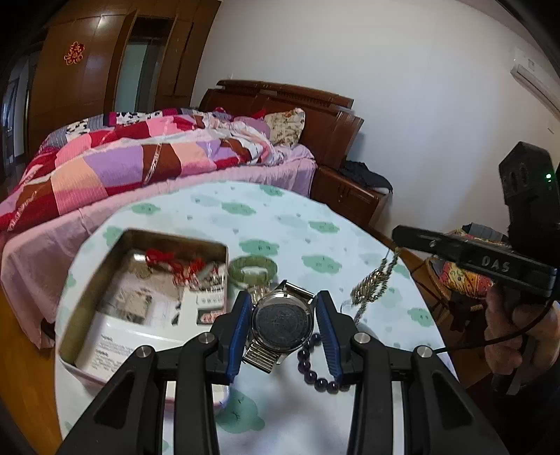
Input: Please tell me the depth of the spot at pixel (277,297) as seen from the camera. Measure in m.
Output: Its depth is about 0.114 m.
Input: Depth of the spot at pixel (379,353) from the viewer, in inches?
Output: It's 2.6 in away.
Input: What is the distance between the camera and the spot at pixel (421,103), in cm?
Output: Close to 116.3 cm.
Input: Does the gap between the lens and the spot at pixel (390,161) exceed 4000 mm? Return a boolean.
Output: false
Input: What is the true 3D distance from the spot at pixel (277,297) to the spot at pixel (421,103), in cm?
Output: That's roughly 188.0 cm.
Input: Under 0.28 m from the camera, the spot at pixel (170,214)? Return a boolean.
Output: false
